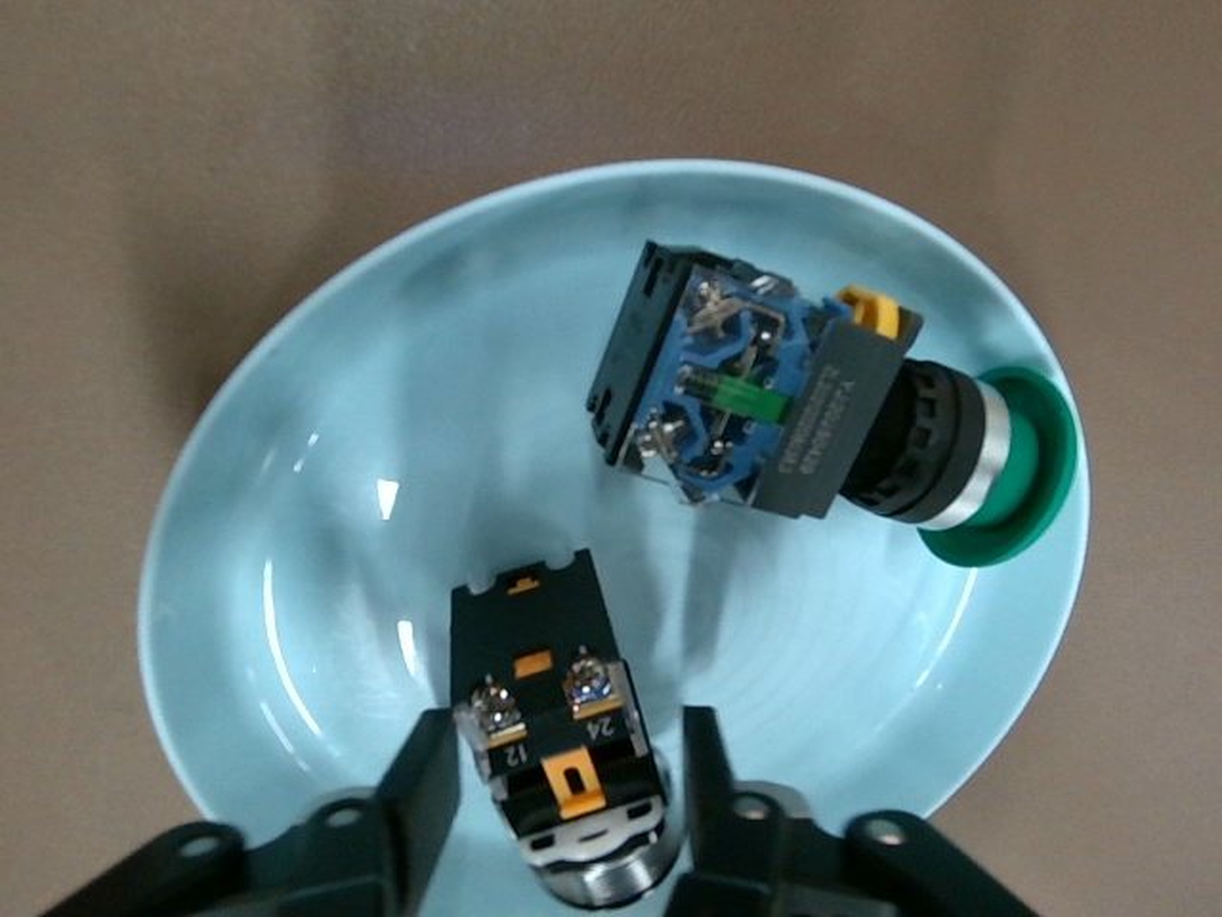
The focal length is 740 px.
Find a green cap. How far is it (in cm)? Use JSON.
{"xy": [1037, 470], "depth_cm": 12.7}
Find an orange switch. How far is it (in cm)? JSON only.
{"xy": [579, 788], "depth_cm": 12.7}
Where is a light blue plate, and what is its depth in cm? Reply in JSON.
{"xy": [289, 574], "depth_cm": 14.3}
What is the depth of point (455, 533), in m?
0.148
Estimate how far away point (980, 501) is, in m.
0.125
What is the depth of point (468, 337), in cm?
13.0
